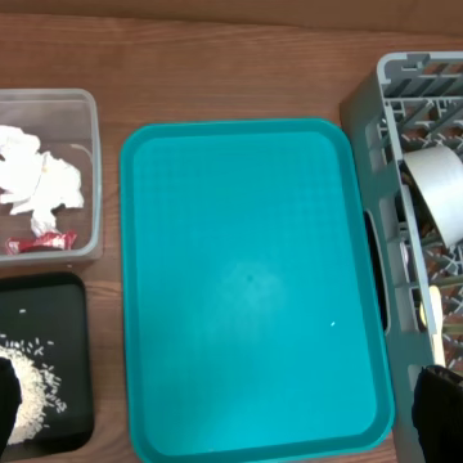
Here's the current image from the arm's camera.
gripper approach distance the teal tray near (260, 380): 0.292m
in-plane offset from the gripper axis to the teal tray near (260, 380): right 0.050m; down 0.297m
